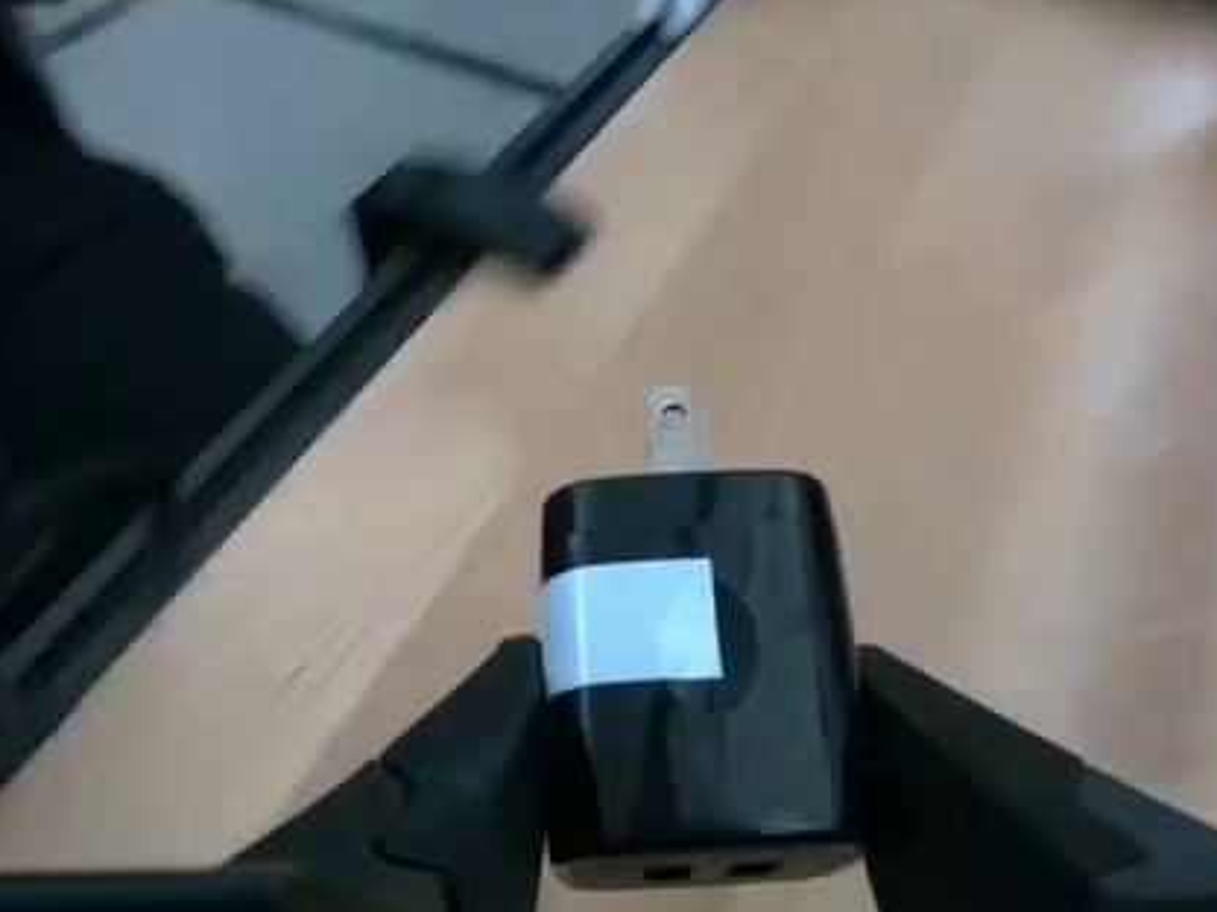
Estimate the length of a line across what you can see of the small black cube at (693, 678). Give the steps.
True size ≈ 2.9 cm
Opposite edges: (546, 683), (856, 674)
Size in pixels = √((856 - 546)² + (683 - 674)²) = 310 px
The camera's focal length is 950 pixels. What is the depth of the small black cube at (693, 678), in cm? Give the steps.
Depth = focal length × true size / size in pixels = 950 × 2.9 / 310 = 8.9 cm
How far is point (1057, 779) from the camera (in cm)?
7.1
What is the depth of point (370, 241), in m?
0.247
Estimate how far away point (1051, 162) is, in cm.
27.6
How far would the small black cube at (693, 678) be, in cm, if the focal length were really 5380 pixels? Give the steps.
Depth = focal length × true size / size in pixels = 5380 × 2.9 / 310 = 50.3 cm
